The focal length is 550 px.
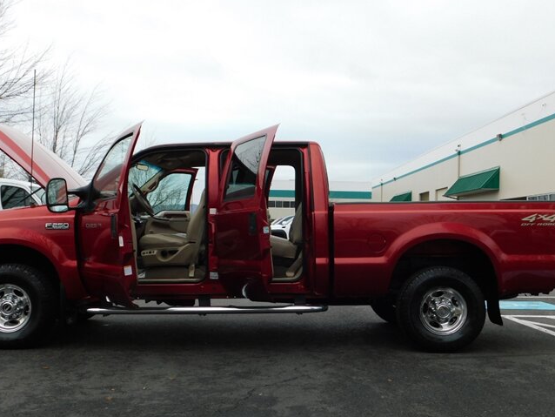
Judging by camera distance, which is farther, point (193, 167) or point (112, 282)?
point (193, 167)

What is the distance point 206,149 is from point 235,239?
3.62 ft

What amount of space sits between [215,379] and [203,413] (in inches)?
31.3

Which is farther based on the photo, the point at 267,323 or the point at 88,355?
the point at 267,323

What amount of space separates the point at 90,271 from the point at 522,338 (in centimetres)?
478

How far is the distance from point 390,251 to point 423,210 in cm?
52

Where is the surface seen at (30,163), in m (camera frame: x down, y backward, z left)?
(-0.86, -10.42, 4.73)

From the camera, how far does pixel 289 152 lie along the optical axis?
5791mm

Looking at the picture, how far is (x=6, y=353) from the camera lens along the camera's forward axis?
524 cm

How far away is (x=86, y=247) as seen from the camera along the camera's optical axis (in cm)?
535

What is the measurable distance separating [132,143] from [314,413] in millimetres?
2904

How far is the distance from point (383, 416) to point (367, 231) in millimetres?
2045

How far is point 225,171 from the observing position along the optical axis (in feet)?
17.2

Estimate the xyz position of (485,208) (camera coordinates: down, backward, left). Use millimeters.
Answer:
(2, -5446, -2055)

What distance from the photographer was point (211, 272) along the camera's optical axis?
530cm

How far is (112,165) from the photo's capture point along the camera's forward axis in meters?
5.48

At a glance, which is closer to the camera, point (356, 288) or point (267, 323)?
point (356, 288)

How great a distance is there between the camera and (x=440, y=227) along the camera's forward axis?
534 centimetres

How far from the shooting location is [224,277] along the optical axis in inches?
205

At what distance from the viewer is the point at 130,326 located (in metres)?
6.68

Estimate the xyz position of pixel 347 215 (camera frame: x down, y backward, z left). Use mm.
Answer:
(69, -5357, -682)
